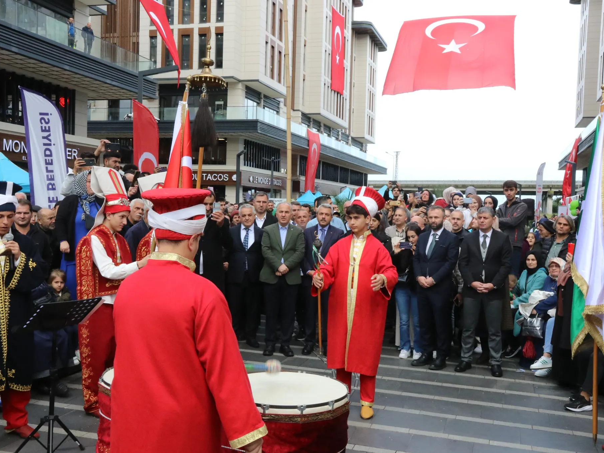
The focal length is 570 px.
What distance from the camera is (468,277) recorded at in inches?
300

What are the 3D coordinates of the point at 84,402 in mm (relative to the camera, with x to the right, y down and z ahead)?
(-2136, 1733, 5636)

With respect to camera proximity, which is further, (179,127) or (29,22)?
(29,22)

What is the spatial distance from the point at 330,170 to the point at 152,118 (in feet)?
149

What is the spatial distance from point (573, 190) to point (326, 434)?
134 ft

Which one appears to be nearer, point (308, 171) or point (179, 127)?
point (179, 127)

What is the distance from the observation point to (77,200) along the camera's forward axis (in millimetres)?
6724

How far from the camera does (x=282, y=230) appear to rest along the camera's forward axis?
27.9 ft

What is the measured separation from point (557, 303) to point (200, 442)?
19.2 feet

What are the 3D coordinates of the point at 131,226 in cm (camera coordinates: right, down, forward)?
(-225, 0, 756)

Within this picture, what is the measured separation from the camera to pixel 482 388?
6.86 metres

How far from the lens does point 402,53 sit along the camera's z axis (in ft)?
32.6

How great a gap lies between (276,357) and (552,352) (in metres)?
3.70

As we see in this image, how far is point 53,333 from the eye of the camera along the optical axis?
4729 millimetres

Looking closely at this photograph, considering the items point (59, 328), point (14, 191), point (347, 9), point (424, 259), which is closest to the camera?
point (59, 328)

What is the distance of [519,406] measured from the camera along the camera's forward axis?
622cm

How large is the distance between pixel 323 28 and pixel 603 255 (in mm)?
48303

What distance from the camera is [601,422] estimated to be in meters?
5.78

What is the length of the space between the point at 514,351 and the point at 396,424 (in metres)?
3.74

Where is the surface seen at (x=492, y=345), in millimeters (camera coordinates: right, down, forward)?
(2531, 1577, 7540)

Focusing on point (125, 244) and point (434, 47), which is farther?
point (434, 47)

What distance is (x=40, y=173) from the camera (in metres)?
9.25

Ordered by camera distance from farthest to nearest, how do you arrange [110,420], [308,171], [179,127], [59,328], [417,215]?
1. [308,171]
2. [417,215]
3. [179,127]
4. [59,328]
5. [110,420]
